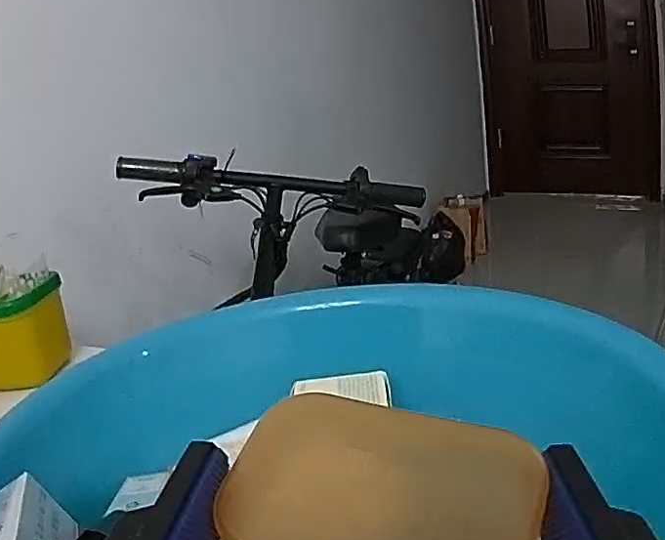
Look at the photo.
(1) The spot at pixel (x=570, y=430) — depth?
1) 18.4 cm
2) 28.8 cm
3) 11.8 cm
Solution: 2) 28.8 cm
(2) What depth would a depth sensor at the camera report for the spot at pixel (x=73, y=247)?
1) 34.4 cm
2) 101.4 cm
3) 59.0 cm
4) 174.1 cm
Solution: 2) 101.4 cm
(3) Check the photo: how much farther is the spot at pixel (x=269, y=29) than the spot at pixel (x=131, y=447)?
1) 122.0 cm
2) 61.1 cm
3) 30.6 cm
4) 15.3 cm
Solution: 1) 122.0 cm
(4) I need to know: is the spot at pixel (x=293, y=349) over 20 cm from the camera?
1) Yes
2) No
Solution: 1) Yes
(5) Can you tell if the spot at pixel (x=654, y=83) is more than 700 cm away from the camera?
1) No
2) Yes
Solution: 1) No
(6) Tell me how far into the scene the spot at pixel (x=262, y=107) sits, measured from the camera.
1) 155.3 cm
2) 282.6 cm
Solution: 1) 155.3 cm
